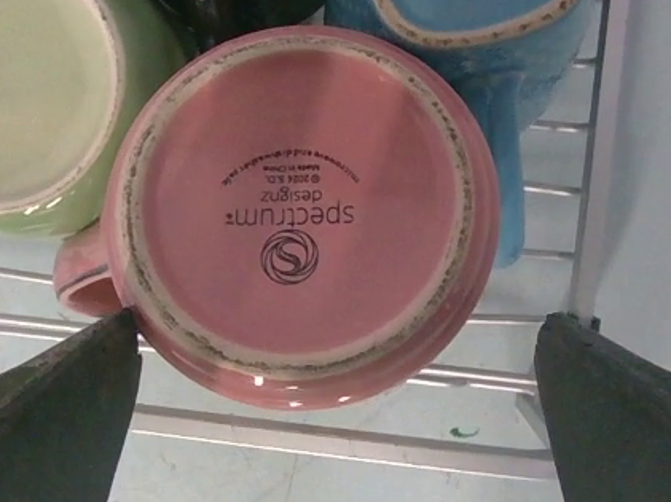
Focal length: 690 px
Suppose the image is rotated so its left edge becomes the top edge. Would the pink cup at <294, 238> be below or above the green cup at <26, 48>?
Below.

Would a robot be mistaken if it reported that the green cup at <26, 48> appears left of the pink cup at <294, 238> in the camera image?
No.

